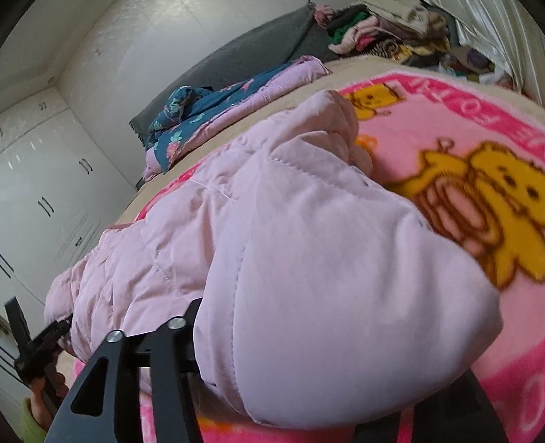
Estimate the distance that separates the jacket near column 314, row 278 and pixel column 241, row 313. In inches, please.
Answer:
That's roughly 1.0 in.
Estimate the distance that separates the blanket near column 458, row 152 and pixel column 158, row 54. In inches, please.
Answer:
That's roughly 103.0 in.
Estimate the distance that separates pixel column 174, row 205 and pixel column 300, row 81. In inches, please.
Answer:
That's roughly 45.7 in.
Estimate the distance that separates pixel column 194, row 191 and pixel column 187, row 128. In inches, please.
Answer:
That's roughly 51.6 in.
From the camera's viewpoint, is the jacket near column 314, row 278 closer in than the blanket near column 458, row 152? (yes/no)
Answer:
Yes
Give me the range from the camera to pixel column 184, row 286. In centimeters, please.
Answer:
About 11.6 cm from the camera.
